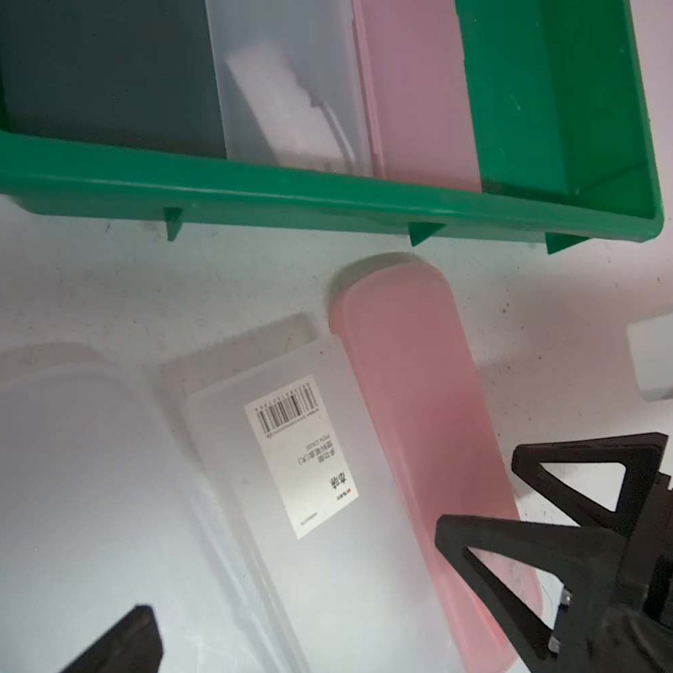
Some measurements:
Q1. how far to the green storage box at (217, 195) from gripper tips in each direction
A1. 0.049 meters left, 0.071 meters up and 0.087 meters forward.

